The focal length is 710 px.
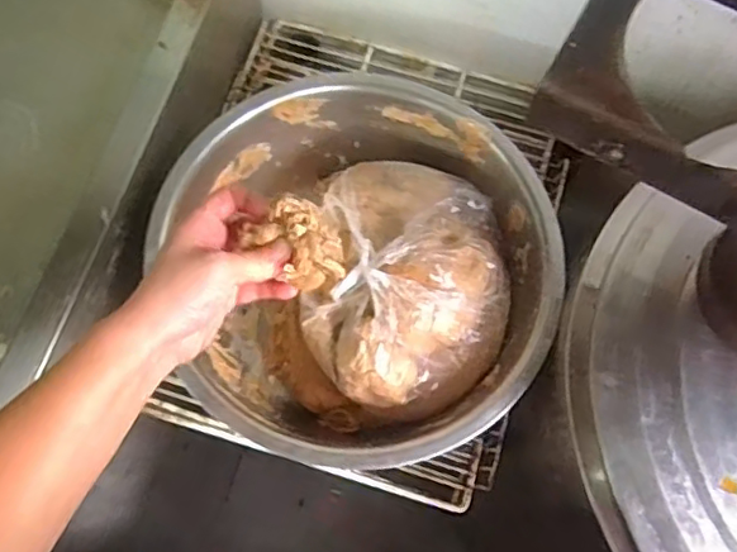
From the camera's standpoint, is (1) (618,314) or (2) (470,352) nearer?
(1) (618,314)

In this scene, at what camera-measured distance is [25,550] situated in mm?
378

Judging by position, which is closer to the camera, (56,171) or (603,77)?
(603,77)

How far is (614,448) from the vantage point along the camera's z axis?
21.80 inches

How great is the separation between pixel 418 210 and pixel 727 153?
0.275m

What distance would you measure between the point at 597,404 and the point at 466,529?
0.779 m

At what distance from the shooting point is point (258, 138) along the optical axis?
0.714 metres

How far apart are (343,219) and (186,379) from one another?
205 millimetres

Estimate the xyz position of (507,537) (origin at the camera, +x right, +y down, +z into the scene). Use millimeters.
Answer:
(236, 448, 1247)

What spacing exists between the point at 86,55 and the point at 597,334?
61.6 centimetres

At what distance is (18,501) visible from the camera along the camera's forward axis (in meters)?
0.377

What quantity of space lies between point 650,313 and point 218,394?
1.196ft

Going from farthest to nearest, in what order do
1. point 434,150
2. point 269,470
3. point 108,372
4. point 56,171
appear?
point 269,470, point 434,150, point 56,171, point 108,372

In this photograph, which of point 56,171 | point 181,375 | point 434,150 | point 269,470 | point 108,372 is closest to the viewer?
point 108,372

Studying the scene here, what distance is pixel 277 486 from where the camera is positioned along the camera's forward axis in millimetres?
1308

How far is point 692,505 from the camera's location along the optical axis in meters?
0.537

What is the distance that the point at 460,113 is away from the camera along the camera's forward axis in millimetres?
717

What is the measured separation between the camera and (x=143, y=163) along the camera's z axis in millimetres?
641

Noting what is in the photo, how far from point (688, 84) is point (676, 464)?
406 millimetres

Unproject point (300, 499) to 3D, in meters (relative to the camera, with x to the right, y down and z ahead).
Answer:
(-0.125, 0.406, 1.302)

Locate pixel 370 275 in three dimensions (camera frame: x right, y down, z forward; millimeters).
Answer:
(1, -1, 636)

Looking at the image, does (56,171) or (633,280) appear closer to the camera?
(633,280)

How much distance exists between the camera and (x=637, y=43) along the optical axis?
74.9 cm
